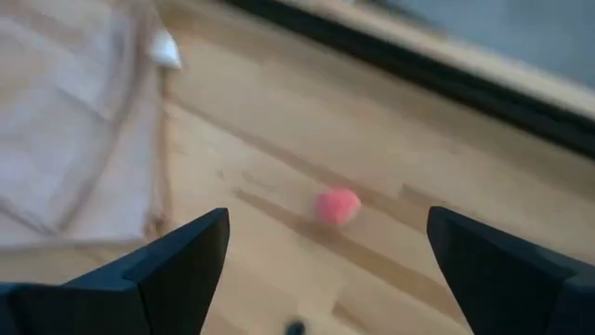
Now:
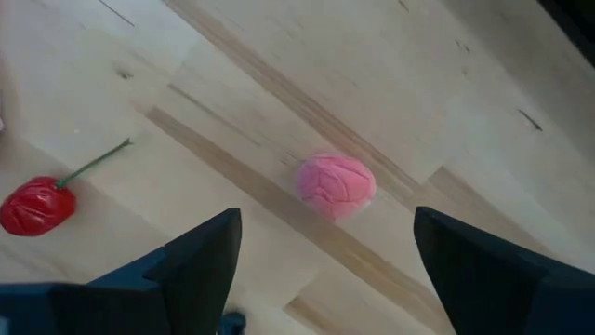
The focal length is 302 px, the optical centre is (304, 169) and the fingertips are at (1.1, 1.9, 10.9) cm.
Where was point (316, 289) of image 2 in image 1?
[350, 293]
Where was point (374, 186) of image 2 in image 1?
[360, 204]
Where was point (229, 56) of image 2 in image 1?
[270, 155]
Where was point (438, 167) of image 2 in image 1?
[401, 184]
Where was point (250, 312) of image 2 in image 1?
[306, 319]
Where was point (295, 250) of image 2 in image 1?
[327, 263]
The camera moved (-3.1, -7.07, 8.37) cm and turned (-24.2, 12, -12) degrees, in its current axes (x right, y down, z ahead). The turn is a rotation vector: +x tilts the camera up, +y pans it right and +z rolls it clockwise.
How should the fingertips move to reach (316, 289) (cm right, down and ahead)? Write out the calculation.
Match in image 1: (350, 293)
Lens distortion: small
Corrected for the turn = (350, 293) rotated by (24.2, -12, 12) degrees = (273, 159)
Disparity in y = 159 - 289 = -130 px
Pixels from centre = 159 - 169 = -10 px
Depth = (focal length × move down - pixels from centre × move ahead) / disparity = (302 × (-7.07) - (-10) × 8.37) / (-130) = (-2135.14 - (-83.7)) / (-130) = -2051.44 / (-130) = 15.8 cm
Right of the camera = (x - centre x) × depth / focal length = (316 - 304) × 15.8 / 302 = 0.6 cm
Down from the camera = (y - centre y) × depth / focal length = (289 - 169) × 15.8 / 302 = 6.3 cm
From the fingertips = (right, down, depth) - fingertips = (0.6, 6.3, 15.8) - (1.1, 1.9, 10.9) = (-0.5, 4.4, 4.9) cm
Between the fingers? no
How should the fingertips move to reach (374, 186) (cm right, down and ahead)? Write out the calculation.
Match in image 1: (360, 204)
Lens distortion: small
Corrected for the turn = (360, 204) rotated by (24.2, -12, 12) degrees = (302, 79)
Disparity in y = 79 - 186 = -107 px
Pixels from centre = 79 - 169 = -90 px
Depth = (focal length × move down - pixels from centre × move ahead) / disparity = (302 × (-7.07) - (-90) × 8.37) / (-107) = (-2135.14 - (-753.3)) / (-107) = -1381.84 / (-107) = 12.9 cm
Right of the camera = (x - centre x) × depth / focal length = (374 - 304) × 12.9 / 302 = 3.0 cm
Down from the camera = (y - centre y) × depth / focal length = (186 - 169) × 12.9 / 302 = 0.7 cm
From the fingertips = (right, down, depth) - fingertips = (3.0, 0.7, 12.9) - (1.1, 1.9, 10.9) = (1.9, -1.2, 2.0) cm
Between the fingers? no
